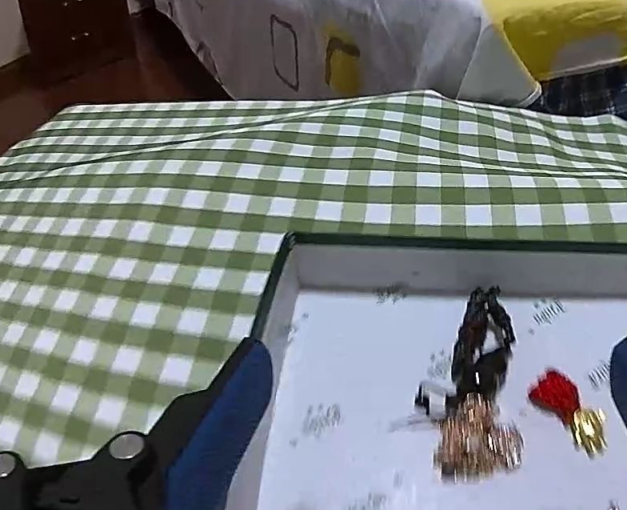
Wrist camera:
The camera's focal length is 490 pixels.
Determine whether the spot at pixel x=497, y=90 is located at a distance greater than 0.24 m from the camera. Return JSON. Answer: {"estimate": true}
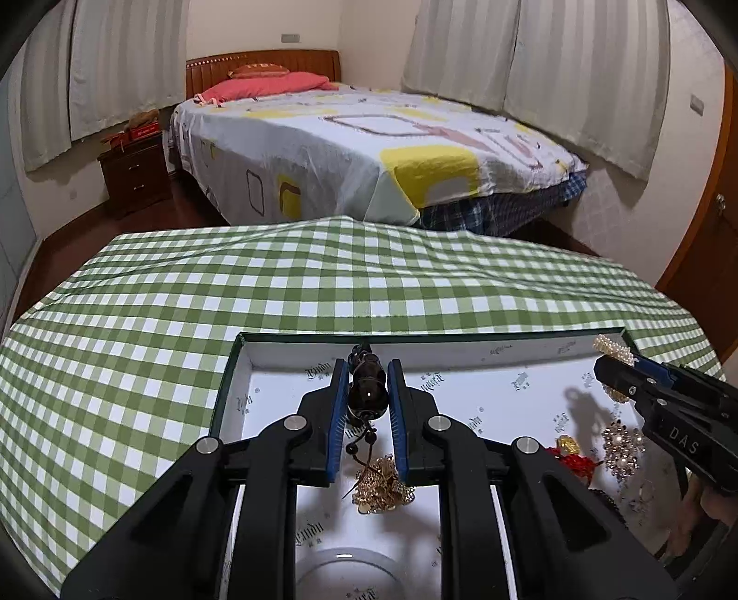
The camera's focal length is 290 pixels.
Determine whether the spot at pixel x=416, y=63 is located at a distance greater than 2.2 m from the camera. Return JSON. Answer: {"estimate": false}
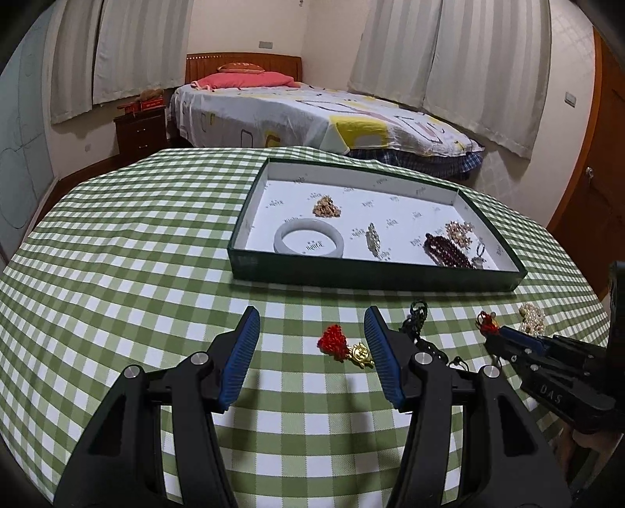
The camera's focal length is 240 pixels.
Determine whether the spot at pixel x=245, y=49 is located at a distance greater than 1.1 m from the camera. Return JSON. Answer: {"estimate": true}
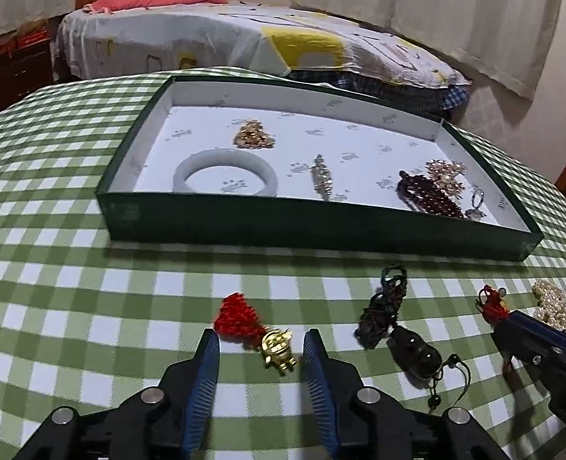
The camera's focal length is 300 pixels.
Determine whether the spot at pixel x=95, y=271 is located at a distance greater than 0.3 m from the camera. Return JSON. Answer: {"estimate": false}
